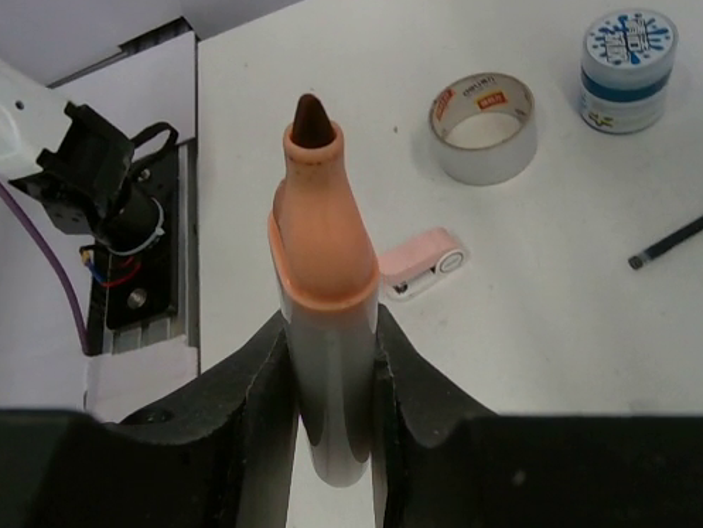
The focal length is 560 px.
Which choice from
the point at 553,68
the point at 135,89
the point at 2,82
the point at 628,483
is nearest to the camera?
the point at 628,483

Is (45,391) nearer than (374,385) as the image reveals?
No

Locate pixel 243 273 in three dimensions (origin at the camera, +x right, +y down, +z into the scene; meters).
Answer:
(-0.095, 0.009, 0.496)

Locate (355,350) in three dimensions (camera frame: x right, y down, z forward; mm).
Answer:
(1, 15, 98)

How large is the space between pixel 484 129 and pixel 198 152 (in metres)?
0.300

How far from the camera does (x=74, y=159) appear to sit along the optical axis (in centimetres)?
42.7

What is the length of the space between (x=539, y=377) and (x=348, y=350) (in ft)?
1.023

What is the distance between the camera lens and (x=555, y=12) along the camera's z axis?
0.523m

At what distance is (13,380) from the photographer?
1.733 feet

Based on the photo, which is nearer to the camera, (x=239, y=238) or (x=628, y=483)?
(x=628, y=483)

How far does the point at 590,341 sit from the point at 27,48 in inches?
29.17

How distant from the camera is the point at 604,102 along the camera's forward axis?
0.415 m

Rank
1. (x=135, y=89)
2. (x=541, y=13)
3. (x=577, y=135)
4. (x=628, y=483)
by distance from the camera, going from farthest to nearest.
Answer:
(x=135, y=89)
(x=541, y=13)
(x=577, y=135)
(x=628, y=483)

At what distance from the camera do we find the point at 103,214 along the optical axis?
0.462 meters

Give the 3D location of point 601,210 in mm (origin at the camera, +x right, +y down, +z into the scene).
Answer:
(190, -41, 415)

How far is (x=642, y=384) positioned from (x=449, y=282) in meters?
0.150

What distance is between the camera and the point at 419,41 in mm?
564

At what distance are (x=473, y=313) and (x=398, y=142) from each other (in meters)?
0.185

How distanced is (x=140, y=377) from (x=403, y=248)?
254 millimetres

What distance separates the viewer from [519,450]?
1.30 inches

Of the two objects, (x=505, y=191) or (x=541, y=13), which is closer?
(x=505, y=191)

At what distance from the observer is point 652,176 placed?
0.414m

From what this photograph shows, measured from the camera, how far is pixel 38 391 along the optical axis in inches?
20.15
